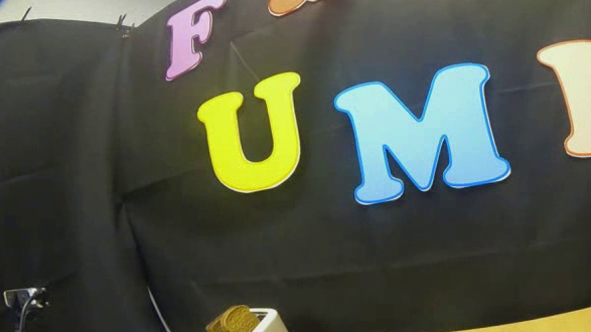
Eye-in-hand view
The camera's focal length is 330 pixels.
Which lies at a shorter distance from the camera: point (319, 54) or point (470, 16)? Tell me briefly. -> From the camera's viewpoint, the closer of point (319, 54) and point (470, 16) is point (470, 16).
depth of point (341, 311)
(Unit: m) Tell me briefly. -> Measured from the camera, point (341, 311) is 0.685 m away.
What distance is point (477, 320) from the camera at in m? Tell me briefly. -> Point (477, 320) sits 0.536 m from the camera.
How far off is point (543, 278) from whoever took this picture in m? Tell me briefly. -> Along the camera's viewing axis, point (543, 278) is 0.473 m out.
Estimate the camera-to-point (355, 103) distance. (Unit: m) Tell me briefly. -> Point (355, 103) has a depth from the camera of 0.676 m.
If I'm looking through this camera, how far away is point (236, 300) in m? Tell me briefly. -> Point (236, 300) sits 0.825 m from the camera.
